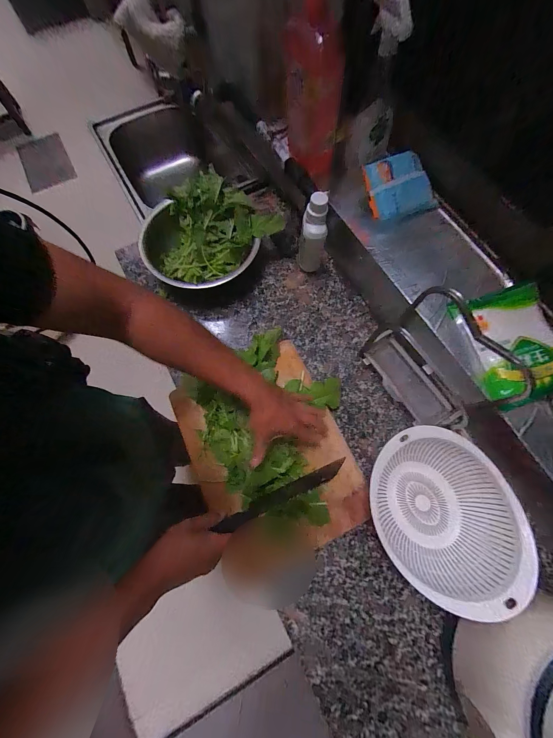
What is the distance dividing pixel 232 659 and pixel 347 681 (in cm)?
87.8

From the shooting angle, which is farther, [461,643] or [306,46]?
[306,46]

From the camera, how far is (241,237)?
647mm

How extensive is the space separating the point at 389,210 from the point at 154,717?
1.76m

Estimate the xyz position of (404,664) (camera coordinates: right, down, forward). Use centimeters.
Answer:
(21.6, 49.9, 45.1)

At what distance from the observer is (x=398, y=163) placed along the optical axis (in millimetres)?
517

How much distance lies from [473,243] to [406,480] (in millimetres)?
483

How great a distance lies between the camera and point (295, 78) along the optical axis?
0.50m

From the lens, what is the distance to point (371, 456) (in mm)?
552

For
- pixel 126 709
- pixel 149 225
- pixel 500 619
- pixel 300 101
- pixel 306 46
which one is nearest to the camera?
pixel 500 619

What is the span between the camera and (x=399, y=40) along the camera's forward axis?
1.317ft

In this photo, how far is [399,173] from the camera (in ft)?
1.70

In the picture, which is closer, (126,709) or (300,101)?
(300,101)

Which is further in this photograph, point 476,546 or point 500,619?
point 476,546

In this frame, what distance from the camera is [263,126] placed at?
0.65 metres

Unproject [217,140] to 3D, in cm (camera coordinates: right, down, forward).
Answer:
(-19.2, -74.3, 86.7)

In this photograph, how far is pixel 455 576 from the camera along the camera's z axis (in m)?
0.44

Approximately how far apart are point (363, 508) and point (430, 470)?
0.15m

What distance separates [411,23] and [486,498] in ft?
2.42

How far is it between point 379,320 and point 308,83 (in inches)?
18.61

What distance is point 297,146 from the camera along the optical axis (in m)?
0.59

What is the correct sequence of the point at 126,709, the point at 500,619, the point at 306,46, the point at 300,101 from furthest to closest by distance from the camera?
the point at 126,709 > the point at 300,101 > the point at 306,46 > the point at 500,619

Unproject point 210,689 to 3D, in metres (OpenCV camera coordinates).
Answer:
(-0.241, 1.176, 0.980)
